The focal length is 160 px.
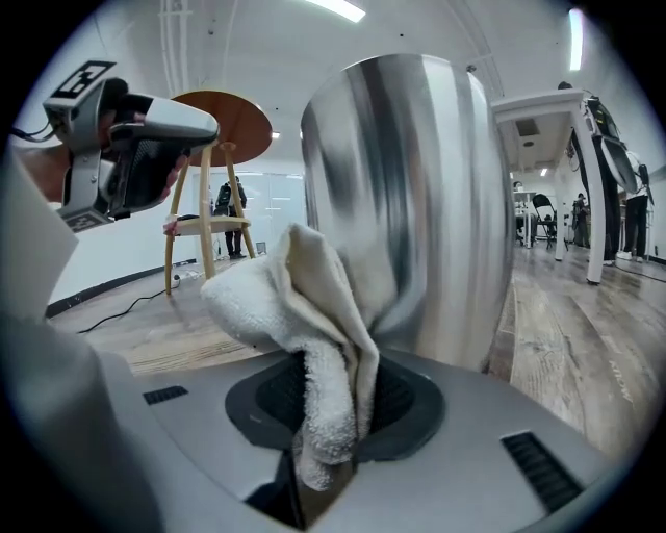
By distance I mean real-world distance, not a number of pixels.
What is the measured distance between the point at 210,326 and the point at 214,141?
2.617ft

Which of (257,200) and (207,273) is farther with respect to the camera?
(257,200)

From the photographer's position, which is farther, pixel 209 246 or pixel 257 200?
pixel 257 200

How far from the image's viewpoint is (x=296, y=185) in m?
4.64

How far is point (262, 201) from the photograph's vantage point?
13.713ft

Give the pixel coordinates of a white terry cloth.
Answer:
[312, 333]

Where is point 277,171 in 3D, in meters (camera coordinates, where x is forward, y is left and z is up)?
(4.206, 1.774, 2.946)

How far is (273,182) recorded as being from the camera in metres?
4.25

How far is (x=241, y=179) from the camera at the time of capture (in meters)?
3.75

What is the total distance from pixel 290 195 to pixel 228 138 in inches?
177.13

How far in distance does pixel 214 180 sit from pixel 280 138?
7.601ft

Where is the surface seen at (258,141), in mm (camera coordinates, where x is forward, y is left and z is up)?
(605, 378, 624)

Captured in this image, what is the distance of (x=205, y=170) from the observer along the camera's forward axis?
409 millimetres

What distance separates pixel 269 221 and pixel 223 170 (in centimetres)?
199.3

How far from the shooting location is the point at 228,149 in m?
0.59

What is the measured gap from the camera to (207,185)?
41.4 cm

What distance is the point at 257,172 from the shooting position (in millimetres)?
3900
